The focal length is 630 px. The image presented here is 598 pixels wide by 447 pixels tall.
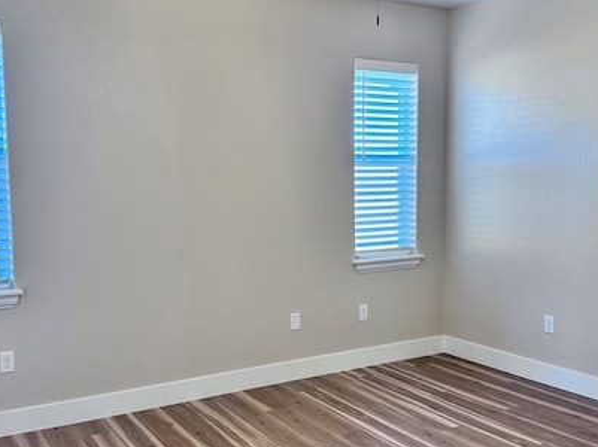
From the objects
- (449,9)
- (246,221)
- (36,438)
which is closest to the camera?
(36,438)

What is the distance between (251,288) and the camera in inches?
164

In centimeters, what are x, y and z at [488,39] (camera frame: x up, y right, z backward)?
(133, 137, -458)

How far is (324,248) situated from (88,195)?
1.65 m

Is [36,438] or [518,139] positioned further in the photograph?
[518,139]

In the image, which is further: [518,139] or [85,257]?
[518,139]

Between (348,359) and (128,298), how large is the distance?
67.0 inches

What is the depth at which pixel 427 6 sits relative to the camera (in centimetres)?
479

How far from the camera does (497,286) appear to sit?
457 cm

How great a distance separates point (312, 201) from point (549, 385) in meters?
2.02

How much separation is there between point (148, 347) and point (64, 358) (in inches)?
19.2

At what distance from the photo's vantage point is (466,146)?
480 cm

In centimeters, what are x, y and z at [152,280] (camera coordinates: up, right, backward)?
(-35, -89, -382)

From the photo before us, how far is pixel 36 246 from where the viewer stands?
348cm

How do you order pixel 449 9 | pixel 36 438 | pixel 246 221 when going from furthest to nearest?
pixel 449 9 → pixel 246 221 → pixel 36 438

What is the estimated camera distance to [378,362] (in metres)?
4.71

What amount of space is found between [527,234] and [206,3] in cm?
261

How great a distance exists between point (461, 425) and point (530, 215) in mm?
1583

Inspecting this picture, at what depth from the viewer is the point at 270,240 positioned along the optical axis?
4219 millimetres

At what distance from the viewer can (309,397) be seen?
401 cm

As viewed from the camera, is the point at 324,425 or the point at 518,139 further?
the point at 518,139

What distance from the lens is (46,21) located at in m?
3.48

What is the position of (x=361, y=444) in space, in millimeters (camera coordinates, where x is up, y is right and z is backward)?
(-1180, 333, -3290)
